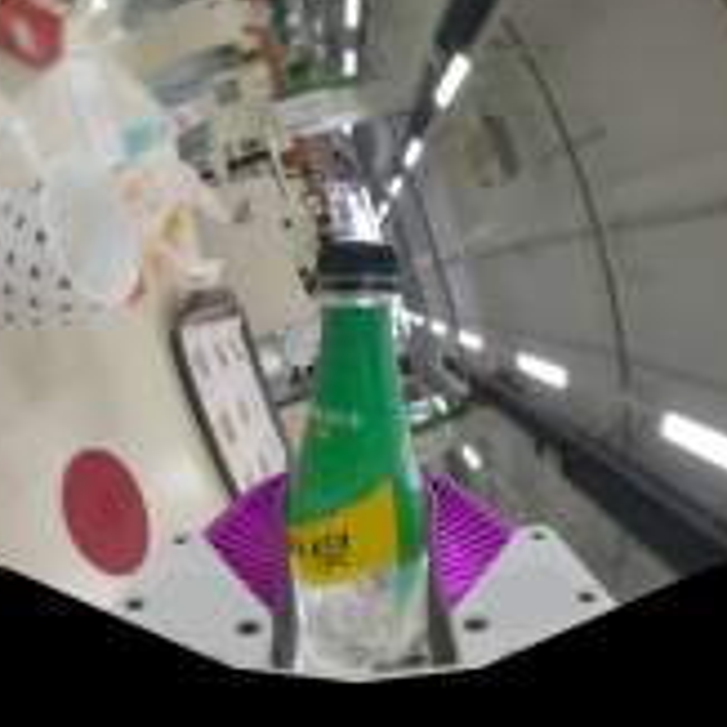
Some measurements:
depth of the white perforated basket-like container seen at (x=46, y=243)
Report lengths in inches.

4.6 inches

Of the light tabletop seen at (x=136, y=359) and the green plastic bottle seen at (x=354, y=470), which sits deeper in the scene?

the light tabletop

Please verify whether the lens is less than 30 inches from the pale translucent plastic container seen at (x=104, y=127).

yes

Let me know the depth of the point at (x=64, y=479). Report lengths in inches.

6.9 inches

which one is more distant the point at (x=198, y=367) or the point at (x=671, y=367)

the point at (x=671, y=367)

How much farther than the point at (x=559, y=345) is the point at (x=555, y=492) from the camera in inches?

41.8 inches

Which is further off, the point at (x=198, y=24) or the point at (x=180, y=314)?

the point at (x=198, y=24)

